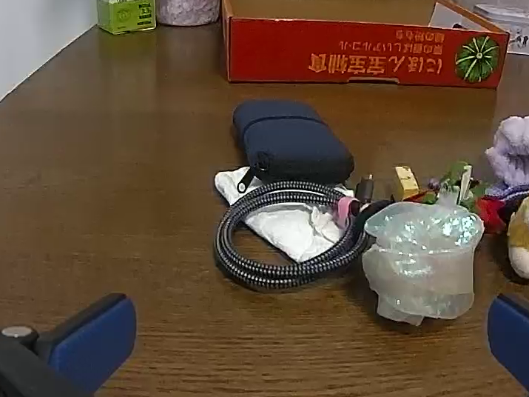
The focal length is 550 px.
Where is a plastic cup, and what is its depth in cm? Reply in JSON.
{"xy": [419, 261], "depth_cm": 25.1}
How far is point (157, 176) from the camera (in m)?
0.395
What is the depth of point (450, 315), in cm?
25.8
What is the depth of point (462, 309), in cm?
26.2
